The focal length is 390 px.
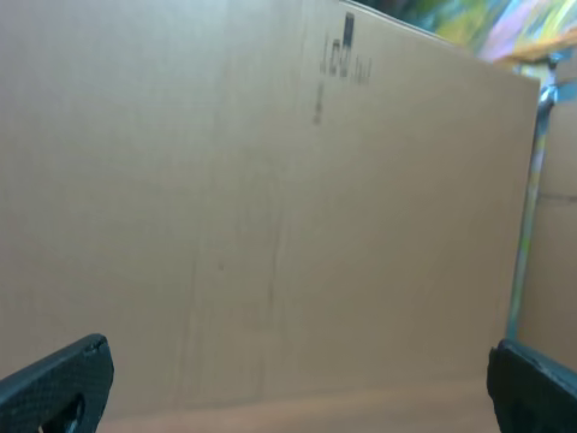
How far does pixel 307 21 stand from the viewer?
701mm

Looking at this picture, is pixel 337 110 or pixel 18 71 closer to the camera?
pixel 18 71

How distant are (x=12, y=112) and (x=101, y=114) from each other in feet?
0.349

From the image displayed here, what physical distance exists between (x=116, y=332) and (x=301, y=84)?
0.512 metres

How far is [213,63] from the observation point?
2.084 feet

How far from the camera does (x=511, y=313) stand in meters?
1.001

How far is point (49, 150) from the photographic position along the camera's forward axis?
0.546 m

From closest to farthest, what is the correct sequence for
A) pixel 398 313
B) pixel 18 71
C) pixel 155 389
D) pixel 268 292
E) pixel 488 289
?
1. pixel 18 71
2. pixel 155 389
3. pixel 268 292
4. pixel 398 313
5. pixel 488 289

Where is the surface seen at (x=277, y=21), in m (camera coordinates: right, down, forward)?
(-0.019, -0.339, 0.677)

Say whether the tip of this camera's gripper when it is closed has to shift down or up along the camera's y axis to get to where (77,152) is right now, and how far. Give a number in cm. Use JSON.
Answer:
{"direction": "up", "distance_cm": 12.5}

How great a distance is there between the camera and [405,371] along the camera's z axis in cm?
85.1

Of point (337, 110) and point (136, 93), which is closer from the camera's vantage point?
point (136, 93)

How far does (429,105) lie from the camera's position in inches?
33.02

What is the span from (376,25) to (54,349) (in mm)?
789

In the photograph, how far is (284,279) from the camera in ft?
2.336

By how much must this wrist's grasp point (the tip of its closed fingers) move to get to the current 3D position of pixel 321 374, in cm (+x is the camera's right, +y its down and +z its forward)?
(6.3, 27.4, 66.1)

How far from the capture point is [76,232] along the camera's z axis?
1.855ft

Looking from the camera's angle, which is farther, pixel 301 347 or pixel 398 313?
pixel 398 313

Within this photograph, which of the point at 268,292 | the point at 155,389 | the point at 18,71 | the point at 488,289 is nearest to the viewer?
the point at 18,71

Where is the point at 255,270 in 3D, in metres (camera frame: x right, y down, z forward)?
(-0.057, 0.094, 0.686)

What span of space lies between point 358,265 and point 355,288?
47 mm

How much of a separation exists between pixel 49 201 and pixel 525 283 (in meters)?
1.060

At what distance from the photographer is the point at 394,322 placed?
0.830 metres

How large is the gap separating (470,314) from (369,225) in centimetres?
38.5

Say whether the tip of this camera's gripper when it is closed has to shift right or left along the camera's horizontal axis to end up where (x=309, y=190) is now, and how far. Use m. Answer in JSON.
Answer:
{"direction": "right", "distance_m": 0.037}

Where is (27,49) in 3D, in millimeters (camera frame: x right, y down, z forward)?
(-348, -222, 528)

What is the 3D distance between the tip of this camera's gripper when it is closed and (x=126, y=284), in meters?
0.564
